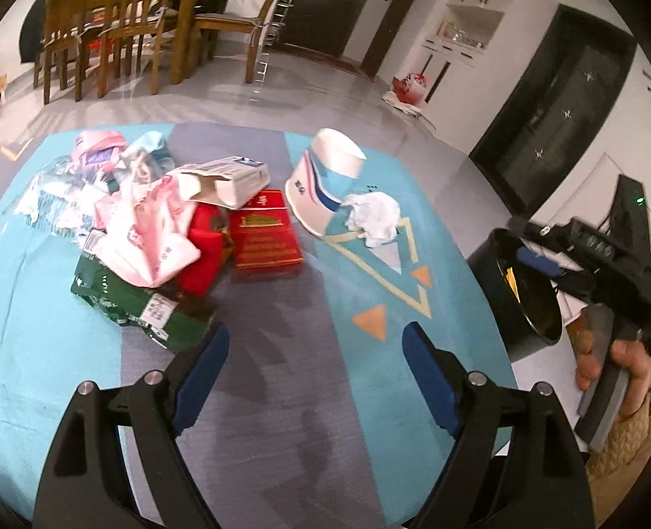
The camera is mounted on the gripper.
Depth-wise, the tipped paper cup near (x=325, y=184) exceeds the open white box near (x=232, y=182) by 2.7 in.
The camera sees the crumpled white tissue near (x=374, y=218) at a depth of 11.8 in.
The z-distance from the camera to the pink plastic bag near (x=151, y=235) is 5.0 in.
